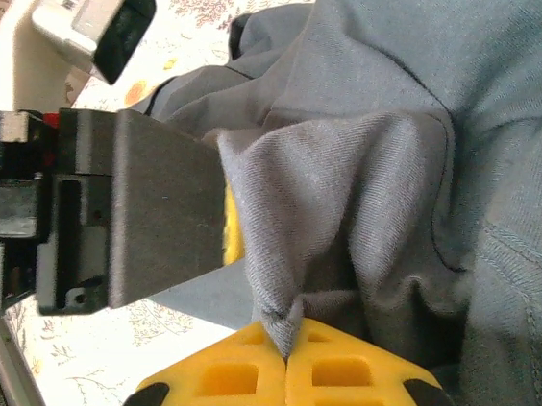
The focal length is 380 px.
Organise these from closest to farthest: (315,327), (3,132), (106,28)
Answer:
(315,327) < (3,132) < (106,28)

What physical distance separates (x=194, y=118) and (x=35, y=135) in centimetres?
12.6

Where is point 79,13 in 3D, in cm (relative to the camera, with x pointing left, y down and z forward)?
(6.9, -6.8, 13.4)

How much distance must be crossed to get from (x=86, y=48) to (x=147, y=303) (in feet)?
0.64

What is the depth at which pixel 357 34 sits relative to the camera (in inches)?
6.57

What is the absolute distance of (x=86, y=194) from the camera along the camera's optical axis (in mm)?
112

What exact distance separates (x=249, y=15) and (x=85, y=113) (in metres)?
0.23

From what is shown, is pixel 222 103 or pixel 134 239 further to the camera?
pixel 222 103

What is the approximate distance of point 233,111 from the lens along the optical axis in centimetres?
22.6

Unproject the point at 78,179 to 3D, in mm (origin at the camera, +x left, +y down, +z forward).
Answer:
(58, -7, 113)

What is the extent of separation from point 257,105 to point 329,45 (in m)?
0.06

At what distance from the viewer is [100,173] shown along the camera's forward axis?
11.2 cm

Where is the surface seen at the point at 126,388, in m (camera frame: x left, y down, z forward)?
(0.098, 0.126, 0.258)

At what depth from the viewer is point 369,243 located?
0.382ft

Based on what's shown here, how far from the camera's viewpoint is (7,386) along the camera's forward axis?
1.054ft

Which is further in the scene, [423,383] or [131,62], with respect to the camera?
[131,62]

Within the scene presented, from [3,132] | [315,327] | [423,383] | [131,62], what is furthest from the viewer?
[131,62]

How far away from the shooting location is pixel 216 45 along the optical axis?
37.0cm

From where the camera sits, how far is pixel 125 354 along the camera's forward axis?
27.1 cm

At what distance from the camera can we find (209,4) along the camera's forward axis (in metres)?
0.41

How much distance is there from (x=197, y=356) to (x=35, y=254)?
0.07 meters

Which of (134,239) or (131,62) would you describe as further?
(131,62)

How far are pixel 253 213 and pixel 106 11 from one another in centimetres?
10.0
